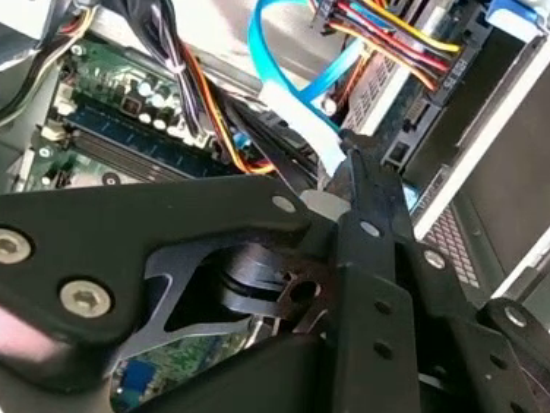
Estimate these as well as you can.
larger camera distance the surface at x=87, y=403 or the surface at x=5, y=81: The surface at x=5, y=81
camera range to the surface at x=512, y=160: 0.308 meters
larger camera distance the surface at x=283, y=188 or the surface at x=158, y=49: The surface at x=158, y=49
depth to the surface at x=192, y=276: 0.109 meters
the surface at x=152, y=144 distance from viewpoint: 0.357 meters
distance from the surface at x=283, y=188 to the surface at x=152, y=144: 0.252 meters
